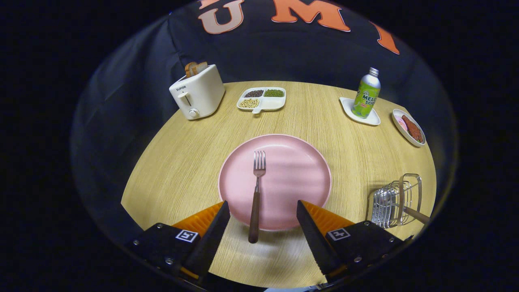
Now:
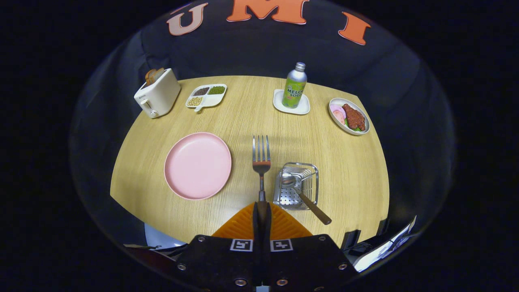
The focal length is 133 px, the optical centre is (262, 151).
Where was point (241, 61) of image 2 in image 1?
[292, 66]
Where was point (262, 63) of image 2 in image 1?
[315, 70]
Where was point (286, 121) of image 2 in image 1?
[363, 132]
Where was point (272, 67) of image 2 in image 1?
[325, 75]
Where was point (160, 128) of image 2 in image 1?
[201, 132]
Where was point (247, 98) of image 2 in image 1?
[313, 104]
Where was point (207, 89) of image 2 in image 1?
[261, 91]
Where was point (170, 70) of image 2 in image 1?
[214, 66]
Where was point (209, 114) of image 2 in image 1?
[270, 119]
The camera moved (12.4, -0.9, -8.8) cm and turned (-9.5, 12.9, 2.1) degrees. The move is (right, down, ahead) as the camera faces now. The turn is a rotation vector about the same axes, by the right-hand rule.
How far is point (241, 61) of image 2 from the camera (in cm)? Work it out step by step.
Same point in image 1: (292, 66)
Lens distortion: too large to triangulate
Depth by eye ≈ 51.2 cm
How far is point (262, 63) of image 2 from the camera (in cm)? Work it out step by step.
Same point in image 1: (315, 70)
Lens distortion: too large to triangulate
Depth by eye ≈ 51.6 cm
